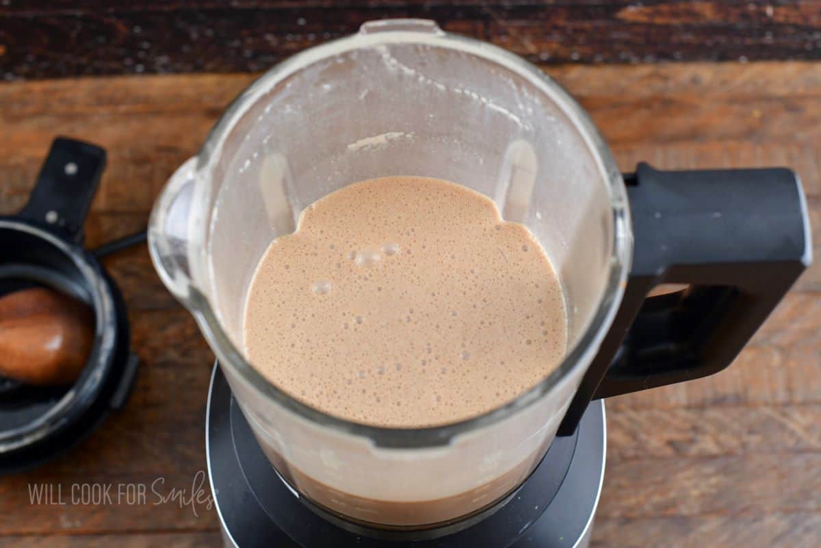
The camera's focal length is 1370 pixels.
Grasp planning: width of the creamy beige liquid?
(A) 0.121 m (B) 0.049 m (C) 0.077 m
=> A
i need the depth for the blender pitcher spout
(A) 0.236 m (B) 0.062 m (C) 0.462 m (D) 0.121 m
=> C
If you measured straight from the black blender handle at (714,264) to the blender pitcher spout at (174,230) with a ruler, what would you get?
(A) 0.369 m (B) 0.257 m (C) 0.179 m
=> C
